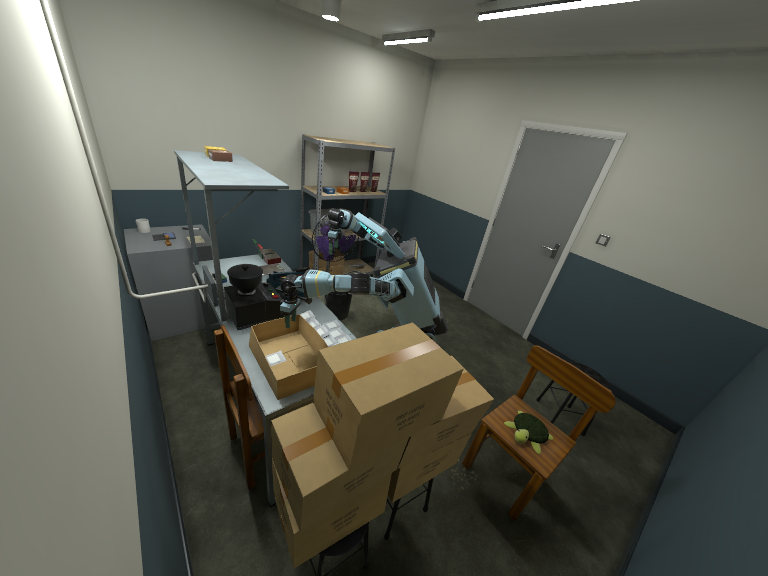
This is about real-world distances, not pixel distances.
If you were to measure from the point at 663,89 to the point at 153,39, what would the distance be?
363.2cm

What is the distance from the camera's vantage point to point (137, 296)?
1.607m

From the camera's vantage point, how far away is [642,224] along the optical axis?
7.812 feet

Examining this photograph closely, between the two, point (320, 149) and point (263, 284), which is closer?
point (263, 284)

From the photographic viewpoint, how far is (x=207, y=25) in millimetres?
2269

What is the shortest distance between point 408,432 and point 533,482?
3.426 ft

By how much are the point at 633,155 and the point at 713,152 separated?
0.436 m

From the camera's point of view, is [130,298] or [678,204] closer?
[130,298]

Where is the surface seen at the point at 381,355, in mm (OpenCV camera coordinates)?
(-8, 217, 972)

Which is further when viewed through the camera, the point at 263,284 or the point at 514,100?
the point at 514,100

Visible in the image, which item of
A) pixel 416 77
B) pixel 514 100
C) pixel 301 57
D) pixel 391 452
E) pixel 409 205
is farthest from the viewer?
pixel 409 205

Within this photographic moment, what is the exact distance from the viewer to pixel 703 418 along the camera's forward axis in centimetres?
213.8

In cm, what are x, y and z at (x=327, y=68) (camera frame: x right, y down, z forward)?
(-54.2, -210.6, 290.1)

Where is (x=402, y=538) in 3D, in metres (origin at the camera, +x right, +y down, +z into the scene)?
(0.096, 1.295, 1.564)

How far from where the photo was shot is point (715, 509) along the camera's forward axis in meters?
1.156

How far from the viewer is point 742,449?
4.255 feet

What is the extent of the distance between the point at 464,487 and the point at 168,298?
8.299 feet

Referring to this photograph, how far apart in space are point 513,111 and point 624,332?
7.545 ft

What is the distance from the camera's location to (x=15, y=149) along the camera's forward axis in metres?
0.444

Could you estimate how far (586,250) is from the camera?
2.718m

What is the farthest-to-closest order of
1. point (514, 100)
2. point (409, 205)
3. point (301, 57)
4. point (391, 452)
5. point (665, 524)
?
point (409, 205) → point (514, 100) → point (301, 57) → point (665, 524) → point (391, 452)

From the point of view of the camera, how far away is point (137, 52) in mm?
2121

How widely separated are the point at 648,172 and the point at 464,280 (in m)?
1.997
